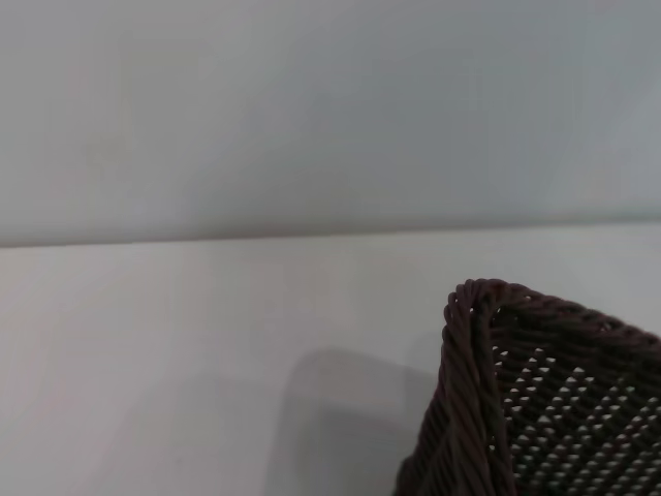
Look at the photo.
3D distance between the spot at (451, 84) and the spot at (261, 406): 21.8 cm
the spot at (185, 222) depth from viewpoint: 39.0 cm
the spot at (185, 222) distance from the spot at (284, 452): 15.3 cm
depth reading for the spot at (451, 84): 38.0 cm
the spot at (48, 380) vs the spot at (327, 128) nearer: The spot at (48, 380)
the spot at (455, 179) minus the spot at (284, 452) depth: 13.3 cm
